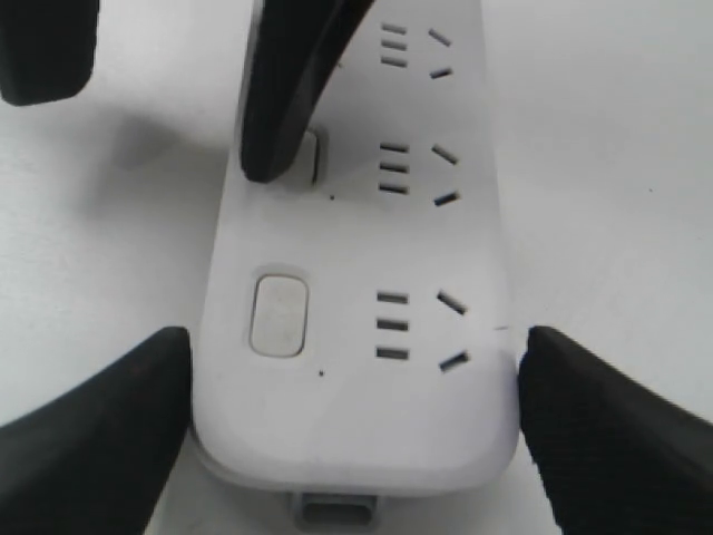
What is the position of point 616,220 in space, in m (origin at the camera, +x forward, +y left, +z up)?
(0.191, -0.091, 0.008)

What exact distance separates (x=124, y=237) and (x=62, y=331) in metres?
0.028

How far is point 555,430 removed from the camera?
82 millimetres

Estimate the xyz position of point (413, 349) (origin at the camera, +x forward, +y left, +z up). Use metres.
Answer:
(0.119, -0.013, -0.023)

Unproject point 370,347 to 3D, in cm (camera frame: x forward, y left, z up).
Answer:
(11.7, -0.3, -2.2)

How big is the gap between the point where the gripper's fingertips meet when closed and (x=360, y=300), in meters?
0.019

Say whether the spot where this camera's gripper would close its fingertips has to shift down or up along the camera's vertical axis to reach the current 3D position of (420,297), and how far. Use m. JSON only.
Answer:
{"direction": "up", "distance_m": 0.019}

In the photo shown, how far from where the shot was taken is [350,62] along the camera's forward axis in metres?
0.148

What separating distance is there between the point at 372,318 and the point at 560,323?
7.7 centimetres

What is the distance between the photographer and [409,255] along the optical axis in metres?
0.128

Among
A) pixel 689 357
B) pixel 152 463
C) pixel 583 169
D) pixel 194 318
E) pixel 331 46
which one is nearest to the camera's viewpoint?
pixel 152 463

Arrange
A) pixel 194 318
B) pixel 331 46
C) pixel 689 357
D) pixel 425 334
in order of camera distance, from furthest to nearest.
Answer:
pixel 689 357
pixel 194 318
pixel 425 334
pixel 331 46

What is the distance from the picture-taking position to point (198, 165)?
0.160 metres

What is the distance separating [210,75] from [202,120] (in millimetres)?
18

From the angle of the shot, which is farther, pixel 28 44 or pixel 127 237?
pixel 127 237

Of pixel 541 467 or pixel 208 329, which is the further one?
pixel 208 329

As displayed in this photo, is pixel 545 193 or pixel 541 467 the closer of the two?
pixel 541 467

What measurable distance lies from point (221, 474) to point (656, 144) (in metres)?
0.194

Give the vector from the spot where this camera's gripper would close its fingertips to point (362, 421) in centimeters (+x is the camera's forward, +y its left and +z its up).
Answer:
(-0.9, 0.0, -0.4)

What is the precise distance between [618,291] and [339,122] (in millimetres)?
108

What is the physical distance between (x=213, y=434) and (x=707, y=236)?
7.21 inches

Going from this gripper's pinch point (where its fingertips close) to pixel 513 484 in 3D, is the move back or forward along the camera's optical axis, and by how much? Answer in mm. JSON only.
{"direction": "back", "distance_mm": 19}

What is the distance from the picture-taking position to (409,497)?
136 mm

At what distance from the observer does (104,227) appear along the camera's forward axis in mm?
146

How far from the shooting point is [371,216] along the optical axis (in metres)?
0.130

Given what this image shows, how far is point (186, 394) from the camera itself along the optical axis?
8.9cm

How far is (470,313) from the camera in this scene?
0.413ft
